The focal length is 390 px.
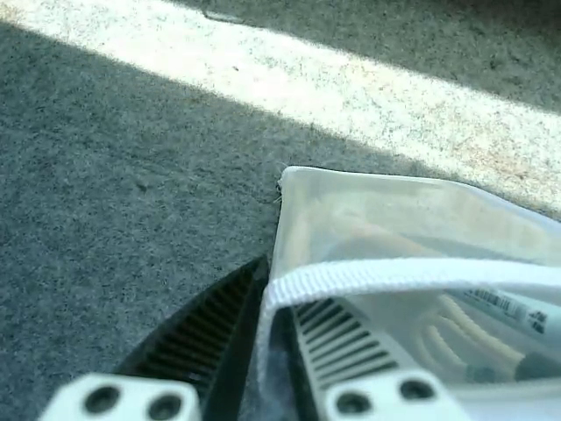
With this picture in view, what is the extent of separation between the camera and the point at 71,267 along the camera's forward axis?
0.884 feet

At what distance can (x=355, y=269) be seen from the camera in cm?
11.0

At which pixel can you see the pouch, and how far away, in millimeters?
[394, 220], 271 millimeters

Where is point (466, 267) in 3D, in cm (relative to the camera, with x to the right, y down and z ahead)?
(5.2, 1.6, 10.9)

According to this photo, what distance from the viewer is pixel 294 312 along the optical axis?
0.106 m

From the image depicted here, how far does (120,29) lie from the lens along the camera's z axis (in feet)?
0.979

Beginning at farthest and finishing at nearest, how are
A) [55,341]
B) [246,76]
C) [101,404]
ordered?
1. [246,76]
2. [55,341]
3. [101,404]

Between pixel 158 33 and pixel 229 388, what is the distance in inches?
11.07

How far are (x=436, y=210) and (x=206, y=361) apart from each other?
0.227 m

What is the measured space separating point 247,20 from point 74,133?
15.3 centimetres

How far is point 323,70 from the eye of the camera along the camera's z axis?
302 mm

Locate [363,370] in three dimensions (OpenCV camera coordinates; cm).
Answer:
(1.8, 3.4, 8.5)

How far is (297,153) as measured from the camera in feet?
0.953

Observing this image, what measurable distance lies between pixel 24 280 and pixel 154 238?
89 mm

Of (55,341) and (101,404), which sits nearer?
(101,404)

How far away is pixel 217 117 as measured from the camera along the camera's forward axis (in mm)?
291

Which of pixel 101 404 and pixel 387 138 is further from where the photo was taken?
pixel 387 138

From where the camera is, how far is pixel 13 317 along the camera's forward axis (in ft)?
0.861
